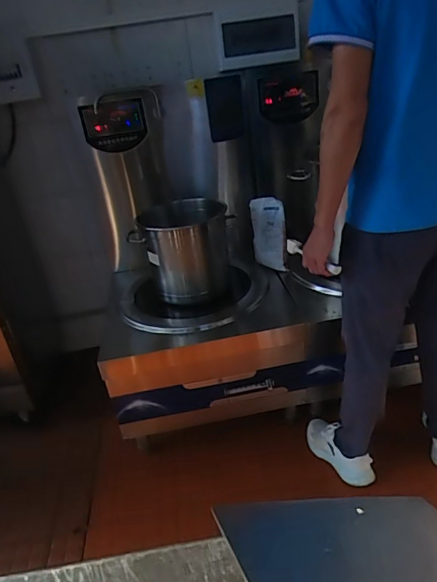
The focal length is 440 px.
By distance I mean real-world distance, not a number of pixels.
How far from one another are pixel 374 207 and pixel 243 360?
612 millimetres

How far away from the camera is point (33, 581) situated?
0.448 metres

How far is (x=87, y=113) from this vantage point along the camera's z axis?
1.670 metres

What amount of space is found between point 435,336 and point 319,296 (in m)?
0.370

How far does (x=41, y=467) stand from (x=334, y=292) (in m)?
1.246

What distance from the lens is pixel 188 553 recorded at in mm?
448

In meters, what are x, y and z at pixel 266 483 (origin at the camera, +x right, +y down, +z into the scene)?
(0.160, 0.638, 1.448)

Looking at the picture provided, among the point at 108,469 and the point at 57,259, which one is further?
the point at 57,259

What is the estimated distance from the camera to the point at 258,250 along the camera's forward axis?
1654mm

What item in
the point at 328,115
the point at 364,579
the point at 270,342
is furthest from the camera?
the point at 270,342

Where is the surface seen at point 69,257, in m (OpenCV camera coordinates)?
(-0.695, -0.155, 2.044)

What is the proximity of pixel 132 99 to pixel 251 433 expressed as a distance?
1250mm

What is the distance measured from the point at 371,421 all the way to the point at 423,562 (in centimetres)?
105.6

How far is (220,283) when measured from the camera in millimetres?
1473

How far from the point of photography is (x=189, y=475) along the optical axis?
1444 mm

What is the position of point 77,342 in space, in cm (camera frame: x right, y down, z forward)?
(-73.7, 26.7, 228.3)

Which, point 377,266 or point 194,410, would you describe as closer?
point 377,266

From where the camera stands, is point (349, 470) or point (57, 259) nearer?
point (349, 470)

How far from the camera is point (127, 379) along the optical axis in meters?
1.343

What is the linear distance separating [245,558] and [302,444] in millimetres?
1335

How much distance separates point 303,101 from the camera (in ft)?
5.537

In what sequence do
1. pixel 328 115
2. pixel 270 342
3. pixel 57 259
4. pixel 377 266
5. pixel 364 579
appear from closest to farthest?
pixel 364 579
pixel 328 115
pixel 377 266
pixel 270 342
pixel 57 259

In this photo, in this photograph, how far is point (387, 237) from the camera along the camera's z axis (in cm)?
96.7
